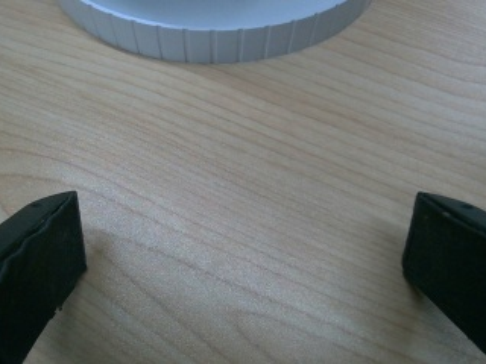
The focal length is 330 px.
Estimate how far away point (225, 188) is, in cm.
10.6
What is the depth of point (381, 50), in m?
0.134
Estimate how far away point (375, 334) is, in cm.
8.7
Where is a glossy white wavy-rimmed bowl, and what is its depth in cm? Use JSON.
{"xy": [181, 31], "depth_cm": 11.9}
